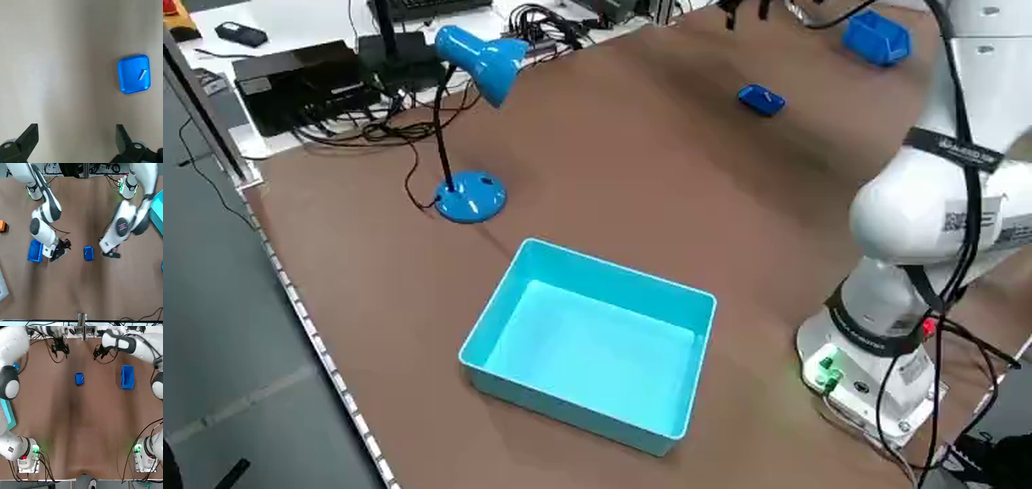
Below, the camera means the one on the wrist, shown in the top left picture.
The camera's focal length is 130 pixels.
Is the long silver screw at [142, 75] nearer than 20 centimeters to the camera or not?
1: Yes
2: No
2
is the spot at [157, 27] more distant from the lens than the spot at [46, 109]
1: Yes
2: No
2
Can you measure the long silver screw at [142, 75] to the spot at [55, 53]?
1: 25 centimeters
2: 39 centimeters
1
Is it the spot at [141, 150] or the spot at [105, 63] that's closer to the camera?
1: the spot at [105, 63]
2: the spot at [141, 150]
2
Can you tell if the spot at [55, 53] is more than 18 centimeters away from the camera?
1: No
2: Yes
2
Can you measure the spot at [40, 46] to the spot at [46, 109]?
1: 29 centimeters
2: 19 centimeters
2
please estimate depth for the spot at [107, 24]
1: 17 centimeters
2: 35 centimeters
2
